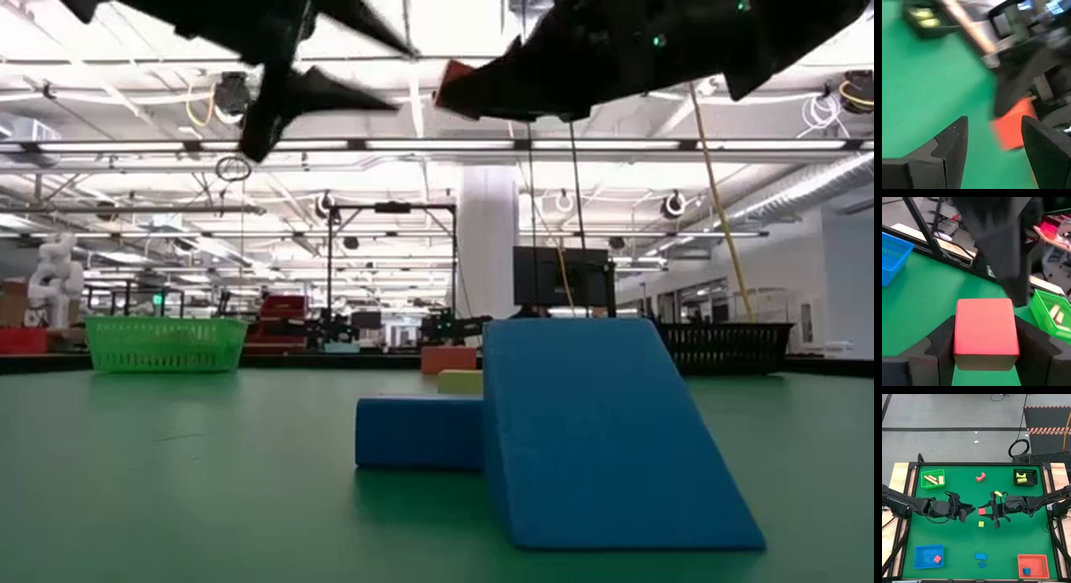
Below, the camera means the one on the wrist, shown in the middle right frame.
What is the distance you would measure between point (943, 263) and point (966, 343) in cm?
46.3

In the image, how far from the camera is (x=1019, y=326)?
0.290 ft

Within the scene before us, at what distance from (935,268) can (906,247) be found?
3.85 inches

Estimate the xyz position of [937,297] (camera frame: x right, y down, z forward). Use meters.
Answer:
(-0.092, 0.013, 0.395)

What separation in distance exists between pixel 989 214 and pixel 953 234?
3078mm

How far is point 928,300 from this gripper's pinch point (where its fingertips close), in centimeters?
28.7

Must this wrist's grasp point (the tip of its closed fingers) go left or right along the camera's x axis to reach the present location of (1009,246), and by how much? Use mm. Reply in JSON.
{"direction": "right", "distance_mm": 20}

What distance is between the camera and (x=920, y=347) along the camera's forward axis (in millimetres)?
62

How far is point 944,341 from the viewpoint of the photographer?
2.67 inches

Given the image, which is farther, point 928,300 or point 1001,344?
point 928,300

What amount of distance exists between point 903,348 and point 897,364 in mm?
266

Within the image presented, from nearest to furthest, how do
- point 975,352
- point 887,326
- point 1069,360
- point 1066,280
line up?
point 1069,360
point 975,352
point 887,326
point 1066,280

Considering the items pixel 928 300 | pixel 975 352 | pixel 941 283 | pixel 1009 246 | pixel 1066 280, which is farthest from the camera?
pixel 1066 280

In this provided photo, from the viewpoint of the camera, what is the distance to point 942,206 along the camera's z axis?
2.274 m

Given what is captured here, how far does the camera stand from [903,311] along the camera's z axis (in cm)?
32.2

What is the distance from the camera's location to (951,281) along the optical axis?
0.467 m

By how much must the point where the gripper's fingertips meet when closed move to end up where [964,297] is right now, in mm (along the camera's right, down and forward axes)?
(-34, -4, 324)

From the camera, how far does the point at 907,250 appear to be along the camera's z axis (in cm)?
43.1

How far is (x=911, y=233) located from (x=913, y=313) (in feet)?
1.278

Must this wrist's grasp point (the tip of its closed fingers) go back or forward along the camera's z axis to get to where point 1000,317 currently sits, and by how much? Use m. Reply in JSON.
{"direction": "back", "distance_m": 0.019}

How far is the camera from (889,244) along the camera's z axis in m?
0.428

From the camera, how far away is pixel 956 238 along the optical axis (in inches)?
115.01

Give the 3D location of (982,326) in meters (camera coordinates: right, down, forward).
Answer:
(0.003, 0.018, 0.087)

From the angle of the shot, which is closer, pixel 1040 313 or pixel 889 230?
pixel 1040 313

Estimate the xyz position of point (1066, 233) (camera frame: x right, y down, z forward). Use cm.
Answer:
(111.2, -72.1, 218.3)

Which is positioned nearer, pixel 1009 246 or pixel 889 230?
pixel 1009 246

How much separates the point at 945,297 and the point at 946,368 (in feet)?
1.123
